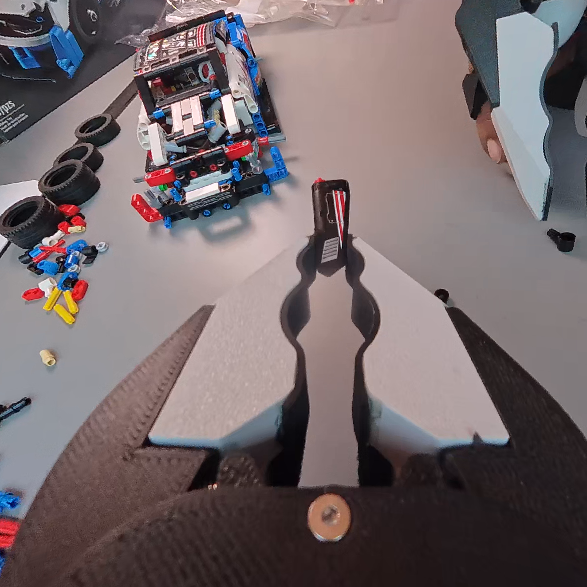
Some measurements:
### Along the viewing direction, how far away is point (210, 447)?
From where the picture was taken, point (210, 447) is about 6.7cm away.

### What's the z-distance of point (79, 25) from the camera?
The image puts point (79, 25) at a depth of 47.1cm.

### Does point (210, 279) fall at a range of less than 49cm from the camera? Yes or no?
Yes

